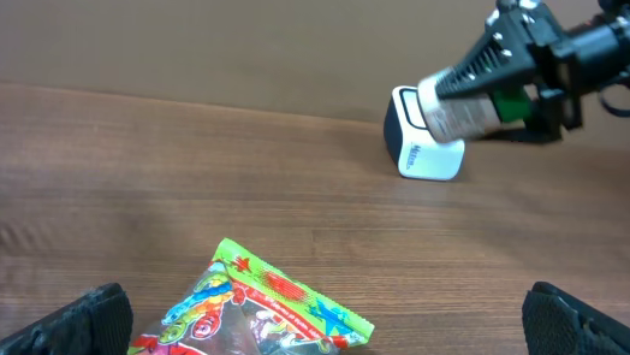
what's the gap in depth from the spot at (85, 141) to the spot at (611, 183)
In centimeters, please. Roughly 15.4 cm.
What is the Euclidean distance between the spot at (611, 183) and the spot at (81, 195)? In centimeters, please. I get 75.7 cm.
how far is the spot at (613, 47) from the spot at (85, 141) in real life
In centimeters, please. 53.2 cm or so.
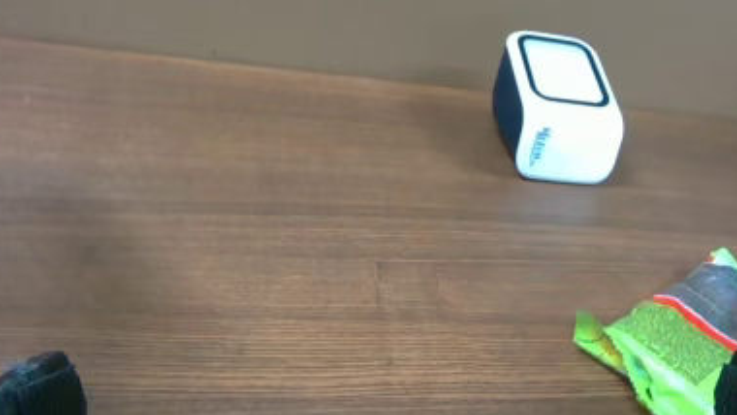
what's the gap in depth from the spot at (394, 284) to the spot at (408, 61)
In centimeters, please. Roughly 24.2 cm.
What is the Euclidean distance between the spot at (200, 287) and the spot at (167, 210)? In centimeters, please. I get 7.5 cm.
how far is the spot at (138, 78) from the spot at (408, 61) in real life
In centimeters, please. 25.4 cm or so.
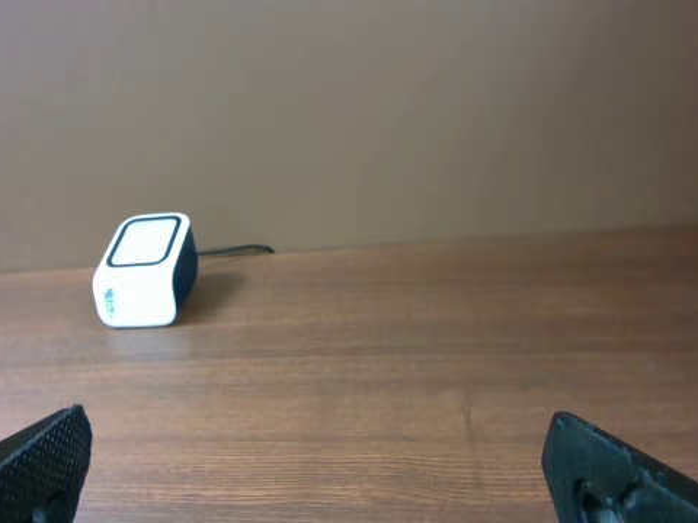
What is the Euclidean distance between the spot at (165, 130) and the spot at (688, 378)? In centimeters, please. I get 58.4 cm.
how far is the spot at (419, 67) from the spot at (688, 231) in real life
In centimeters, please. 39.2 cm or so.
